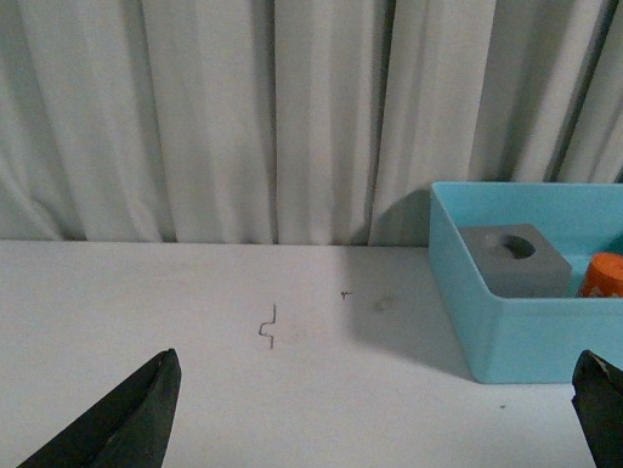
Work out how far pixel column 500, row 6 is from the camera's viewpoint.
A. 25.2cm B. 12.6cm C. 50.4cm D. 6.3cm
C. 50.4cm
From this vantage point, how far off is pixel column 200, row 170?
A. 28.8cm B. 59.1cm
B. 59.1cm
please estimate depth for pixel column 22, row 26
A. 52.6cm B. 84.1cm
A. 52.6cm
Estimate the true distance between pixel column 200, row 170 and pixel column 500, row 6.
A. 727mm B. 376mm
B. 376mm
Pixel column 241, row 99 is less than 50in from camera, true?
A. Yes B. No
A. Yes
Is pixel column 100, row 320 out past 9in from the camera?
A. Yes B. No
A. Yes
